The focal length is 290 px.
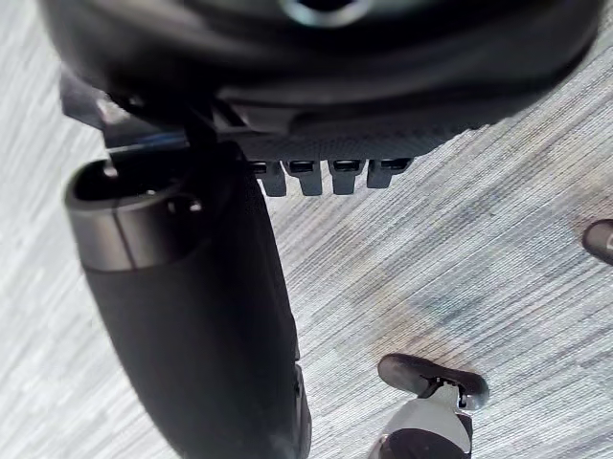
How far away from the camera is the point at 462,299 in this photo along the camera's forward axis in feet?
1.714

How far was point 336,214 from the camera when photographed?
0.612 meters

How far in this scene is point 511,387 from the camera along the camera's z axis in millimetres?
498

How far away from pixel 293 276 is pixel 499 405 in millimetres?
450

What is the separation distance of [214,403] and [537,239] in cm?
58.1

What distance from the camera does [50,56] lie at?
3.964 ft

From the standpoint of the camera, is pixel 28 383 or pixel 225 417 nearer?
pixel 225 417

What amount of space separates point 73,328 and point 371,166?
4.353 ft

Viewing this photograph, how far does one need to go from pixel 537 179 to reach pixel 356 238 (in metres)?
0.323

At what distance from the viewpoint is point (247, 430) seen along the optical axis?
0.181ft

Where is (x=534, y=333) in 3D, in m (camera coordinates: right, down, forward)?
(0.373, 0.168, 0.485)

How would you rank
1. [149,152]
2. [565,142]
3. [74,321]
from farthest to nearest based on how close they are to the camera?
[74,321] → [565,142] → [149,152]

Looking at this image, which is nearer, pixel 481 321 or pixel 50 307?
pixel 481 321

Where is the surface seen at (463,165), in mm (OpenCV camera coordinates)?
(270, -124, 521)

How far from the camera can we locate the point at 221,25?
37 mm

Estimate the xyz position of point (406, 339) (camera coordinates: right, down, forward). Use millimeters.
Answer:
(179, 205, 557)

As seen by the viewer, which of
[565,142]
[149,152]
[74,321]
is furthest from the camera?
[74,321]

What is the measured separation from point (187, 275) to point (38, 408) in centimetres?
169.2

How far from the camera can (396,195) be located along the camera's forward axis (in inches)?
22.27

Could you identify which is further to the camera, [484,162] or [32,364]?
[32,364]

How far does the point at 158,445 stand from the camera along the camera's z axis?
801 millimetres

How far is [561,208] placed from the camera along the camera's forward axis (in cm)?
46.7

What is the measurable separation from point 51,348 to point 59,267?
0.320m
